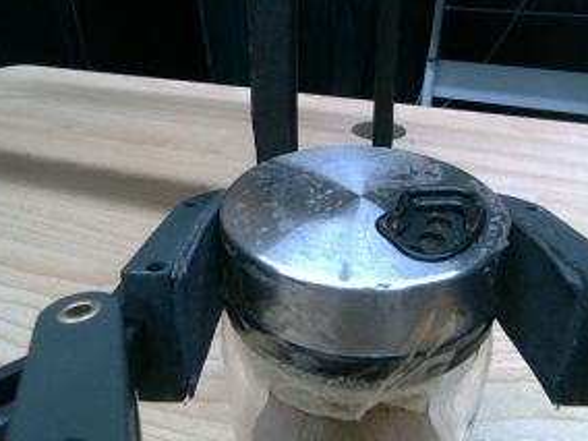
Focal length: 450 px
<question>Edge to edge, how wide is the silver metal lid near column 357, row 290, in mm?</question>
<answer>41 millimetres</answer>
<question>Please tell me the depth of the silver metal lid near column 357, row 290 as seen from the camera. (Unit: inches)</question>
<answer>2.3 inches</answer>
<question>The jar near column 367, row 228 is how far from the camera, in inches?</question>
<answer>2.7 inches</answer>
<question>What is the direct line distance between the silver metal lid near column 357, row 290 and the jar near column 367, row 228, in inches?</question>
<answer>0.5 inches</answer>
